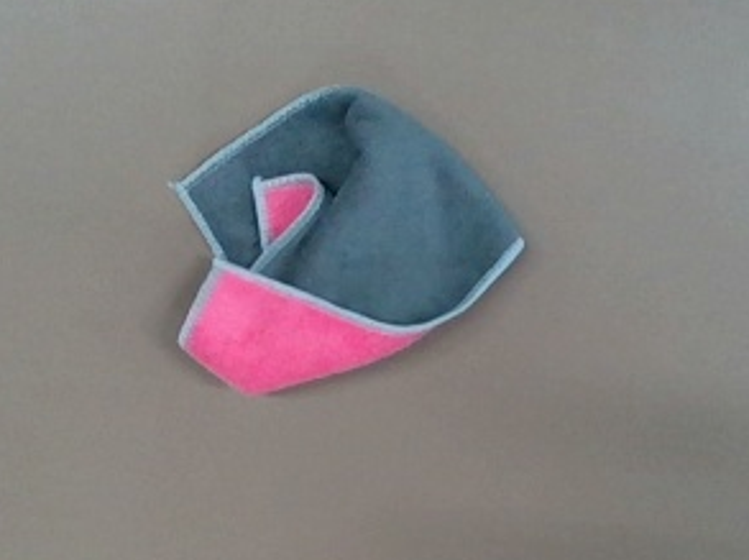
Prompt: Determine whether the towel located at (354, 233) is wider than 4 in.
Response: Yes

